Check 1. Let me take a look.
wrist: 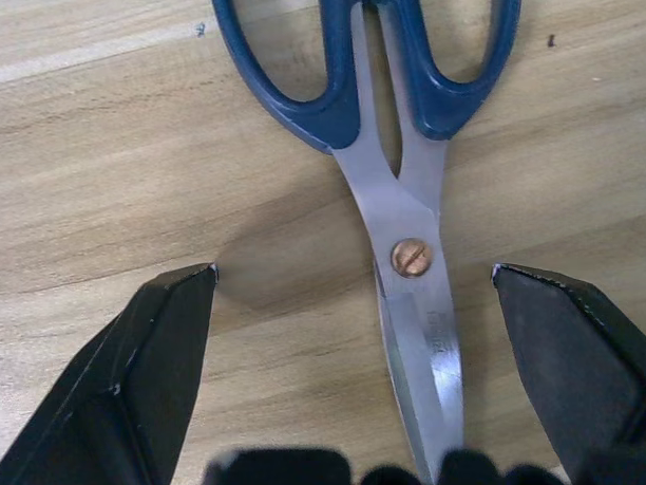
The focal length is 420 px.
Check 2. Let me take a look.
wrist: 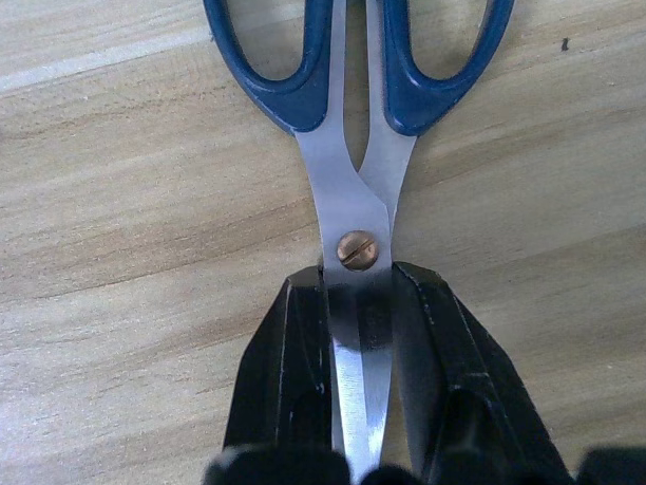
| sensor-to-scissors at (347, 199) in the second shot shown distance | 10 centimetres |
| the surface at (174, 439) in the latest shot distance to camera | 12 centimetres |
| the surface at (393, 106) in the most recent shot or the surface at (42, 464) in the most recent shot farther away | The surface at (42, 464) in the most recent shot |
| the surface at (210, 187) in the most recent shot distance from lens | 11 centimetres |
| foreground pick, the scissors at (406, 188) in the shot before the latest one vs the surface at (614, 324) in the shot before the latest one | The surface at (614, 324) in the shot before the latest one |
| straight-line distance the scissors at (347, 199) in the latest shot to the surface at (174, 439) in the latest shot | 8 centimetres |
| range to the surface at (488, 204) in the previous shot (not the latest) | 11 centimetres |
